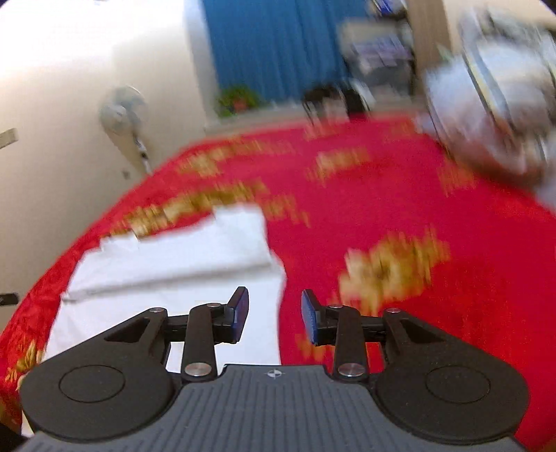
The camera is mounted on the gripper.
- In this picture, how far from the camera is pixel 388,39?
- Approx. 64 inches.
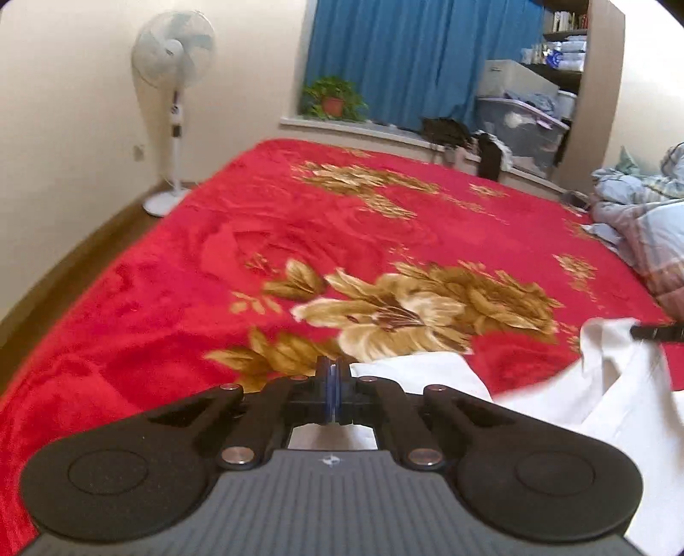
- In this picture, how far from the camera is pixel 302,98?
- Approx. 72 inches.
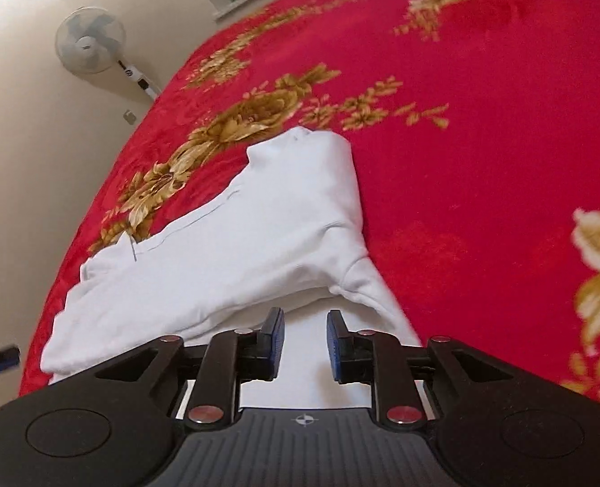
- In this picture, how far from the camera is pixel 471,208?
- Approx. 9 inches.
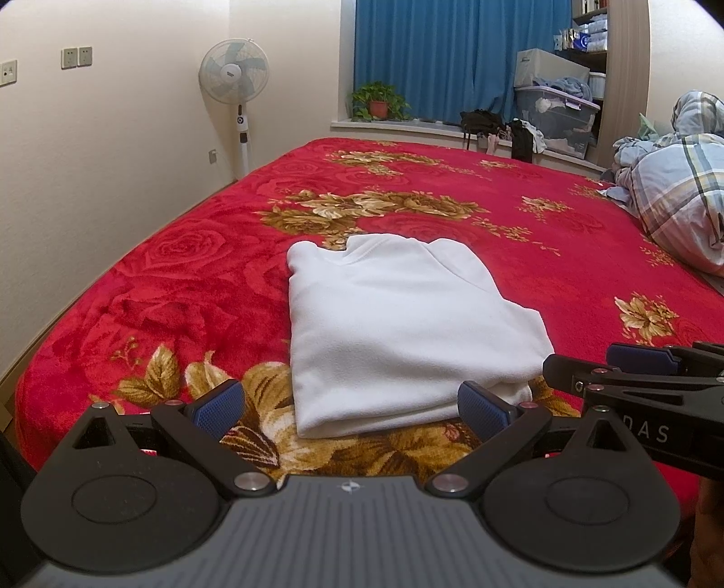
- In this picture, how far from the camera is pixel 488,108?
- Approx. 90 inches.
